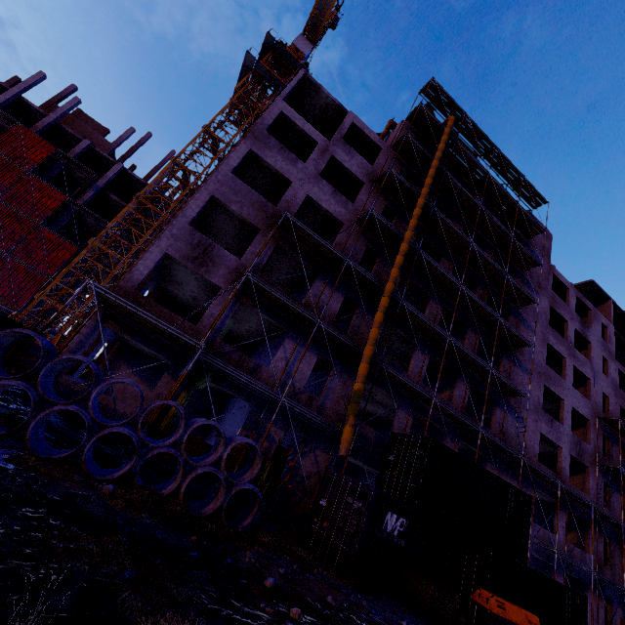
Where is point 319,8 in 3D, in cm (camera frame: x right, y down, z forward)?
(86, -3590, 3688)

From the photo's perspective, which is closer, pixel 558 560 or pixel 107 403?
pixel 107 403

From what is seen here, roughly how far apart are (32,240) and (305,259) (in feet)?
104

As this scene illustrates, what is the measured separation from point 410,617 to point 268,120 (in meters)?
22.8

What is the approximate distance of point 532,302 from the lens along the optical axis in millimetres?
24875

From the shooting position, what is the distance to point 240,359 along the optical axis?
14.5 m

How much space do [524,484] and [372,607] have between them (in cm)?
1897

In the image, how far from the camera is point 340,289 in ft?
59.5

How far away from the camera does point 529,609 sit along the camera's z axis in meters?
12.0

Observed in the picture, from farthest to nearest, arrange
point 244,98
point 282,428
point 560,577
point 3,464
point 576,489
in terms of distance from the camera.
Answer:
point 244,98, point 576,489, point 560,577, point 282,428, point 3,464

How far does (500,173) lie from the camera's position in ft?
96.6

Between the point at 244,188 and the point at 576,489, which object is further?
the point at 576,489

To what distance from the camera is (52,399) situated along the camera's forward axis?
24.5 ft

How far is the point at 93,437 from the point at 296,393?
9.07 meters

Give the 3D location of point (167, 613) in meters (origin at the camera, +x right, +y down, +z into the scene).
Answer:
(-1.69, 3.51, 3.64)

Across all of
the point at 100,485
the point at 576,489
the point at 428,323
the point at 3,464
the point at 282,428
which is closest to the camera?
the point at 3,464

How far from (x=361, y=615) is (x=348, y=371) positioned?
415 inches

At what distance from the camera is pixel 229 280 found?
15.2 meters

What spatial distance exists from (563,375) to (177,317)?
3153 centimetres

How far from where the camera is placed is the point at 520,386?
23.9 meters

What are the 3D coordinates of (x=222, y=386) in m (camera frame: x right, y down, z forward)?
(-4.01, 3.27, 13.87)

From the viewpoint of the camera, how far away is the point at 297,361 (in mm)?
15820

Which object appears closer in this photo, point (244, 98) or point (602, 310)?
point (244, 98)
